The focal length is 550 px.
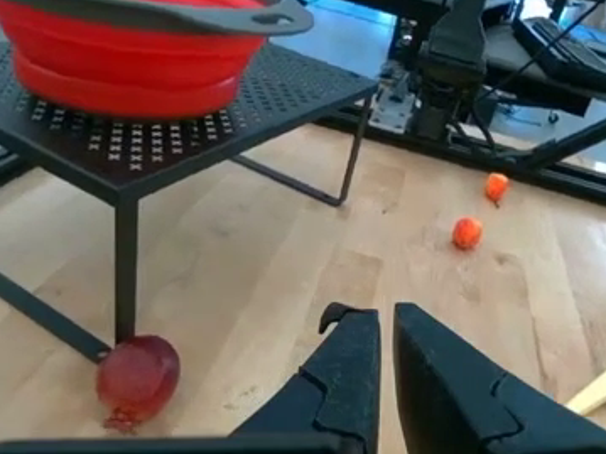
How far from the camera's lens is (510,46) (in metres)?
1.20

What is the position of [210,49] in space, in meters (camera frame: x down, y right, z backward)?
(-0.097, -0.050, -0.301)

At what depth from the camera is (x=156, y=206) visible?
0.53m

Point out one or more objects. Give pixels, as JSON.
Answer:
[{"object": "black mesh stand", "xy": [296, 86]}]

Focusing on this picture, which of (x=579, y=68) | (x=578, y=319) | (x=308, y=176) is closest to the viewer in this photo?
(x=578, y=319)

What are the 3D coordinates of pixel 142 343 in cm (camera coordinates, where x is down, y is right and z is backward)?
(6.8, -9.3, -32.2)

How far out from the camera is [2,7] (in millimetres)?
284

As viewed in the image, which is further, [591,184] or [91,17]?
[591,184]

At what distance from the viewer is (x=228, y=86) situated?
1.157 feet

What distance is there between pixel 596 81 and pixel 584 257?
0.57 metres

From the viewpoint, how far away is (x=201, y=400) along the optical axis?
1.132 ft

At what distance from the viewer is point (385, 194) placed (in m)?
0.63

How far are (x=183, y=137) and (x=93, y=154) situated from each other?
57 mm

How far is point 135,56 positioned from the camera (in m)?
0.29

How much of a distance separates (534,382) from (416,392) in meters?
0.37

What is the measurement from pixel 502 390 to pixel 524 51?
1256 millimetres

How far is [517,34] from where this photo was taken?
1.28 metres

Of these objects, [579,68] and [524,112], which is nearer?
[579,68]
